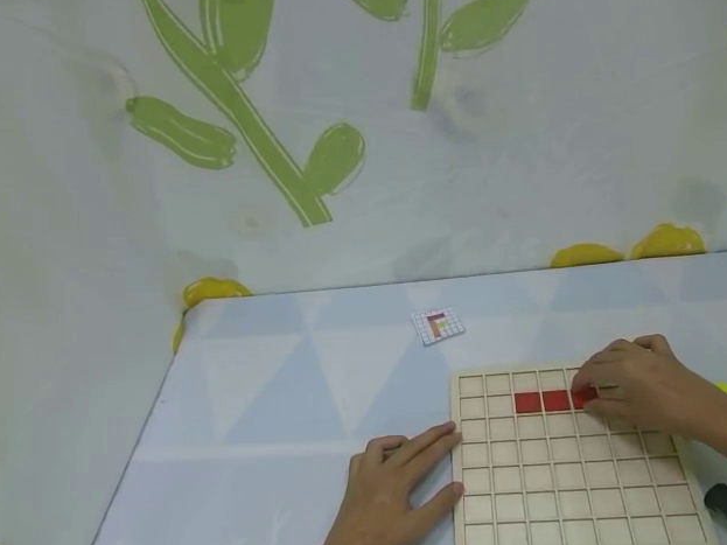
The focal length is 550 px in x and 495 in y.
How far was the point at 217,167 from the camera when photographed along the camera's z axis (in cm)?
65.6

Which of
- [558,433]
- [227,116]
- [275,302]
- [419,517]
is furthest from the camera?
[275,302]

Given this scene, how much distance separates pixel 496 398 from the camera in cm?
56.6

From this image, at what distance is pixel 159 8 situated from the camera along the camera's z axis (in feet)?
1.779

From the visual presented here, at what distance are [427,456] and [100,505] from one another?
13.78 inches

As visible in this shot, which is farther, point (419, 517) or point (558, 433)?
point (558, 433)

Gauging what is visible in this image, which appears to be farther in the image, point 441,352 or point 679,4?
point 441,352

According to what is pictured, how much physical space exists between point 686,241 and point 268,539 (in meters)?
0.612

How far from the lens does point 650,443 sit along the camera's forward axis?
482 millimetres

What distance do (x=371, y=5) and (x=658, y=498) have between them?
55.8 cm

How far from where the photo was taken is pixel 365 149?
625 mm

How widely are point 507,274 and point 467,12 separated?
0.343 m

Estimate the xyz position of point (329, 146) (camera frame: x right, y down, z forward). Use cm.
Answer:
(-3.6, -15.3, 62.9)

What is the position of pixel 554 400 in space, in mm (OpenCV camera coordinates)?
(200, 149, 546)

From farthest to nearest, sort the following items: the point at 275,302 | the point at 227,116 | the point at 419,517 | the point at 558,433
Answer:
the point at 275,302
the point at 227,116
the point at 558,433
the point at 419,517

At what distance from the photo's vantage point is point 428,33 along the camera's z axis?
532 millimetres

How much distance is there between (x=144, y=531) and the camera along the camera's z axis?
56.1 cm

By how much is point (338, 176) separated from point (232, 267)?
0.730 ft

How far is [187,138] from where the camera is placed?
0.636 meters

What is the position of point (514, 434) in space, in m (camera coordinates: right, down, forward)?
(0.153, 0.183, 0.531)

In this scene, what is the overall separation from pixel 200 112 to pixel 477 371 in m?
0.425

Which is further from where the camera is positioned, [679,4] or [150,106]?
[150,106]

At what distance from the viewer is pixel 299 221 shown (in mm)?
699
